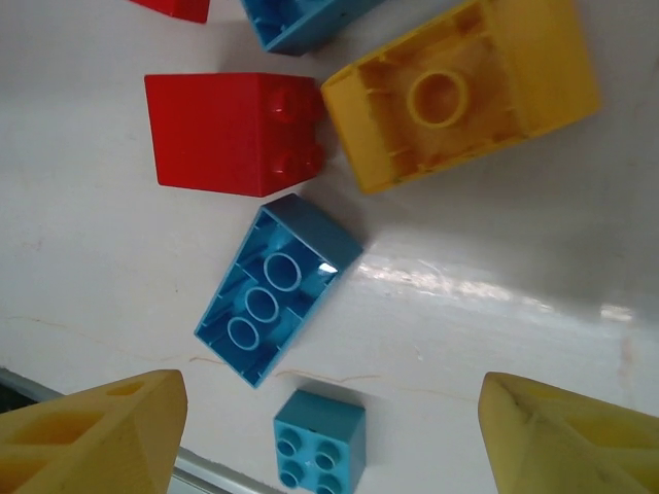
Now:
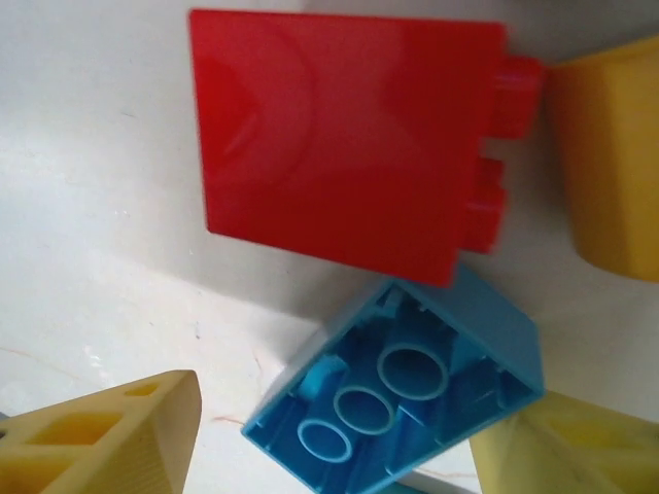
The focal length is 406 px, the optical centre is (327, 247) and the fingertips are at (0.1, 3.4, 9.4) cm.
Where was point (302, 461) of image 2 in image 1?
[231, 352]
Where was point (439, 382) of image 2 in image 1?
[296, 276]
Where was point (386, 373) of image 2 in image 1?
[270, 275]
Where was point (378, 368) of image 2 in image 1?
[265, 273]
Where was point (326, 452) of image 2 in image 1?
[245, 342]
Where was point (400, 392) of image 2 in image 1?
[278, 287]
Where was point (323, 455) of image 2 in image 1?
[243, 345]
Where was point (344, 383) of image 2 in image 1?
[249, 287]
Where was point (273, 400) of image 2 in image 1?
[210, 304]
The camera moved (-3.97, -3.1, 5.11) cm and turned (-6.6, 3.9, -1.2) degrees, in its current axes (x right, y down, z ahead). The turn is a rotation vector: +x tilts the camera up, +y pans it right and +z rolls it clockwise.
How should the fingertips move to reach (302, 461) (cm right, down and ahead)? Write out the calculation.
In image 1: (231, 352)
Lens distortion: small
Corrected for the turn = (231, 352) rotated by (6.6, -3.9, 1.2) degrees = (202, 303)
Parallax in y = 303 - 461 = -158 px
Pixels from centre = 303 - 247 = 56 px
Depth = (focal length * move down - pixels from centre * move ahead) / parallax = (406 * (-3.1) - 56 * 5.11) / (-158) = (-1258.6 - 286.16) / (-158) = -1544.76 / (-158) = 9.8 cm
Right of the camera = (x - centre x) * depth / focal length = (302 - 327) * 9.8 / 406 = -0.6 cm
Down from the camera = (y - centre y) * depth / focal length = (461 - 247) * 9.8 / 406 = 5.2 cm
From the fingertips = (right, down, depth) - fingertips = (-0.6, 5.2, 9.8) - (0.1, 3.4, 9.4) = (-0.7, 1.8, 0.4) cm
Between the fingers? no
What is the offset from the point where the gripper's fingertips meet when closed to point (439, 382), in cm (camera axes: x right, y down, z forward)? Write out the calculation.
In image 1: (296, 276)
Lens distortion: small
Corrected for the turn = (296, 276) rotated by (6.6, -3.9, 1.2) degrees = (268, 228)
Parallax in x = 268 - 439 = -171 px
Pixels from centre = 268 - 327 = -59 px
Depth = (focal length * move right - pixels from centre * move ahead) / parallax = (406 * (-3.97) - (-59) * 5.11) / (-171) = (-1611.82 - (-301.49)) / (-171) = -1310.33 / (-171) = 7.7 cm
Right of the camera = (x - centre x) * depth / focal length = (439 - 327) * 7.7 / 406 = 2.1 cm
Down from the camera = (y - centre y) * depth / focal length = (382 - 247) * 7.7 / 406 = 2.6 cm
From the fingertips = (right, down, depth) - fingertips = (2.1, 2.6, 7.7) - (0.1, 3.4, 9.4) = (2.0, -0.8, -1.7) cm
Between the fingers? maybe
